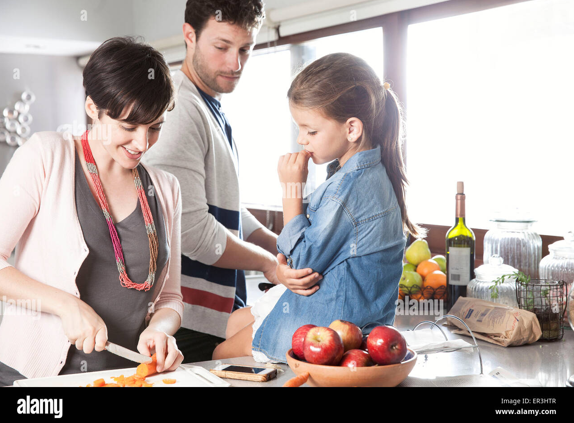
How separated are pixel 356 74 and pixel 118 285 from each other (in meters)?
0.70

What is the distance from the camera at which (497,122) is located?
2.18 m

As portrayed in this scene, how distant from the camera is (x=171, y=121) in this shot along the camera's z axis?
1512mm

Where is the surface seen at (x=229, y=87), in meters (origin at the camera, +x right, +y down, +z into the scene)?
(-0.18, -0.39, 1.69)

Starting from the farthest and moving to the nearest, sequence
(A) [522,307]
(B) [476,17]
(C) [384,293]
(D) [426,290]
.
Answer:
(B) [476,17], (D) [426,290], (A) [522,307], (C) [384,293]

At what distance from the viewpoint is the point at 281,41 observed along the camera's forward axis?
9.88 ft

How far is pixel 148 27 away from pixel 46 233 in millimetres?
3273

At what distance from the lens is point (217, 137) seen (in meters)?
1.63

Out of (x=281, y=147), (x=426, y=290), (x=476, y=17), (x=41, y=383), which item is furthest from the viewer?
(x=281, y=147)

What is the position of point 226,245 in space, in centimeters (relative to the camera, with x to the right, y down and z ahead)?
(-18, 10, 155)

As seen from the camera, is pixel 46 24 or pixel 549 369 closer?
pixel 549 369

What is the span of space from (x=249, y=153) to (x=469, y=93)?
5.50 feet

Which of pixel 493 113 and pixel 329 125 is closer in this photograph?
pixel 329 125

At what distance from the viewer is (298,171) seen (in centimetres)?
117

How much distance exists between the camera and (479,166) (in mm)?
2255

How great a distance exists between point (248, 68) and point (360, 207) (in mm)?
2541

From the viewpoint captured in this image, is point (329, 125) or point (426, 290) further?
point (426, 290)

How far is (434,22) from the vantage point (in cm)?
232

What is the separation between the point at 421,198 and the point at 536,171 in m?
0.56

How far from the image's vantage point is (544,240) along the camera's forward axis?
6.44 ft

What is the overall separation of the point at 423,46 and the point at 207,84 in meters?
1.18

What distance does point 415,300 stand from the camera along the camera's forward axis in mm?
1835

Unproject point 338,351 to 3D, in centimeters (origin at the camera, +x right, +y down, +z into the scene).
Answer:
(8, 22, 85)
